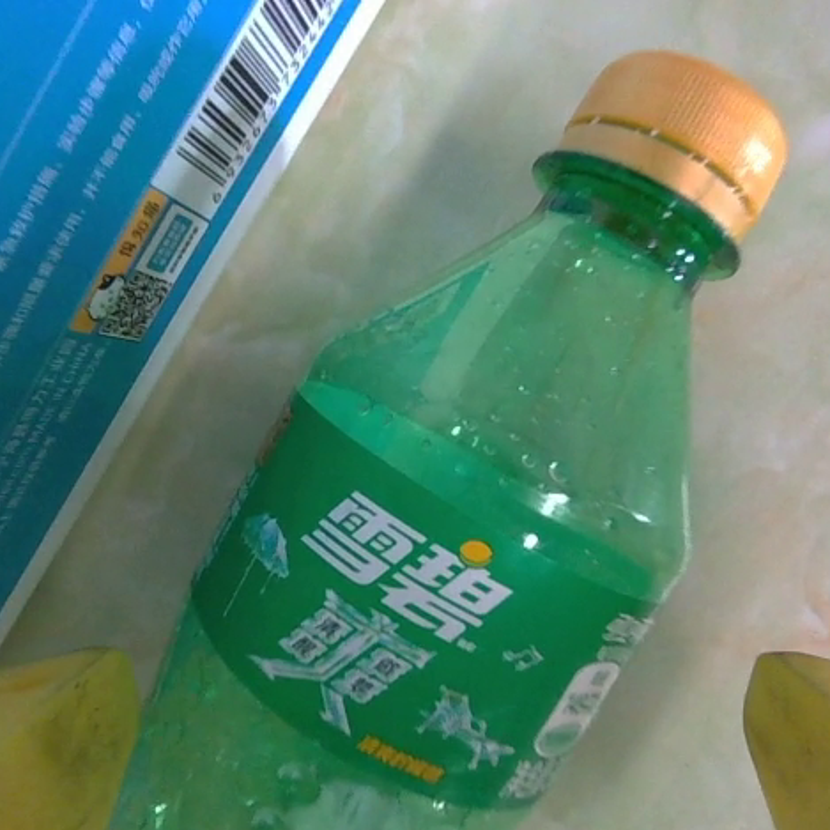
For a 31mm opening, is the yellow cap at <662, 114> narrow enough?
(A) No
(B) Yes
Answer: (B)
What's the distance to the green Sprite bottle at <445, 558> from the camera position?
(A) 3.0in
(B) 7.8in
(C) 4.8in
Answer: (A)
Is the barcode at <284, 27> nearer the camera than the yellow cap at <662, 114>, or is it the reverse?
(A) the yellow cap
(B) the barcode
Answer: (A)
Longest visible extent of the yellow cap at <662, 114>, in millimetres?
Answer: 27mm.
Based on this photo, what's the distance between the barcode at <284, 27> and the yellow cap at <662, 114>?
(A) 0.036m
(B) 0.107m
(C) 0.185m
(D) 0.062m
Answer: (D)
